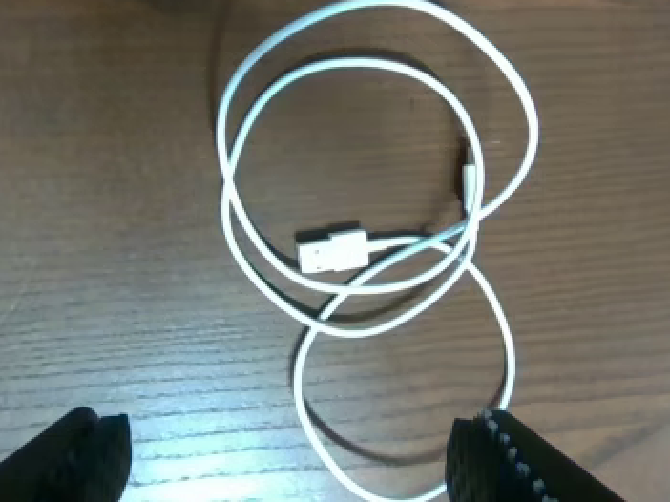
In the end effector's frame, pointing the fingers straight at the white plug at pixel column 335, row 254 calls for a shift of 0.017 m right and 0.037 m down.
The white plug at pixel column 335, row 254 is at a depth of 0.228 m.
